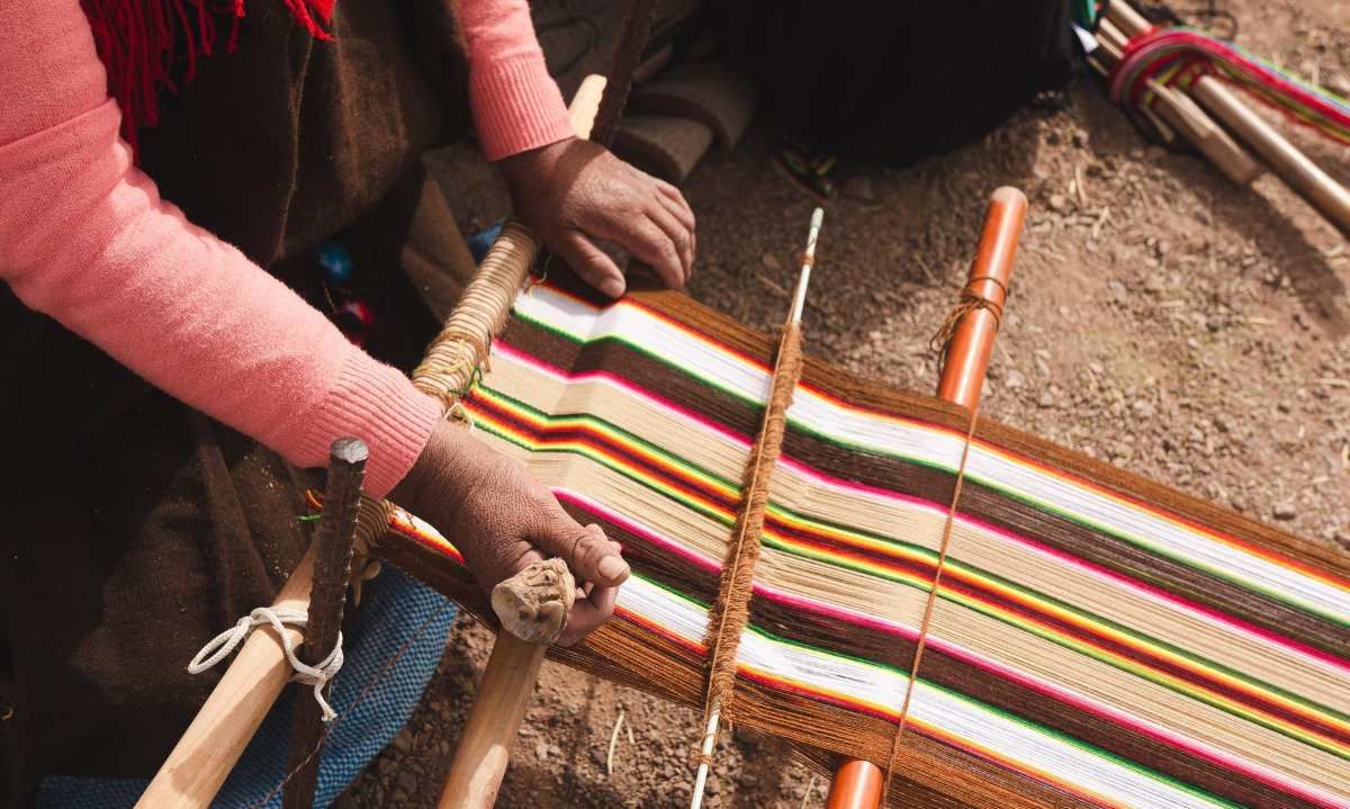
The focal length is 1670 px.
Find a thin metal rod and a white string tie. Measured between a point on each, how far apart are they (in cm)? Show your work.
Thin metal rod: pixel (806, 264), depth ≈ 118.6 cm
White string tie: pixel (296, 663), depth ≈ 93.1 cm
Difference in the image plane ≈ 39.0 cm
Depth difference = 118.6 - 93.1 = 25.5 cm
Total distance = sqrt(difference in the image plane^2 + depth difference^2) = sqrt(39.0^2 + 25.5^2) = 46.6 cm
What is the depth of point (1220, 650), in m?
1.10
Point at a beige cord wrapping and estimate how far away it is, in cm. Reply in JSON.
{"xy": [477, 317], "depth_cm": 111.0}
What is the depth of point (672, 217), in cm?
119.5
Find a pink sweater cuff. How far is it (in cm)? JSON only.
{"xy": [371, 422], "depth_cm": 98.7}
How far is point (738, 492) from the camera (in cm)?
112.2
